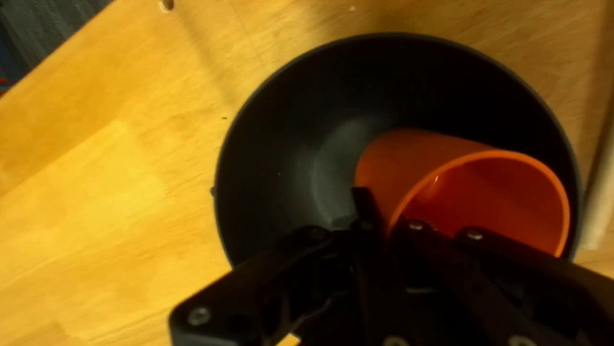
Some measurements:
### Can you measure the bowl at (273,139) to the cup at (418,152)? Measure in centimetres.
8.2 centimeters.

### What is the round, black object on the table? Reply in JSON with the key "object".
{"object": "bowl"}

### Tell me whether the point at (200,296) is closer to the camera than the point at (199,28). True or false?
True.

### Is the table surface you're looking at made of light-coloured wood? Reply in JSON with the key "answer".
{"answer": "yes"}

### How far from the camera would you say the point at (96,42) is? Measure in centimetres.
25.5 centimeters.

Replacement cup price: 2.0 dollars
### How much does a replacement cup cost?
2.0 dollars

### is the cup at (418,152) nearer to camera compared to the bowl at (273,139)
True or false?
True.

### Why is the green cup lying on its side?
The cup lying on its side is orange, not green, and I can't tell why it's that way.

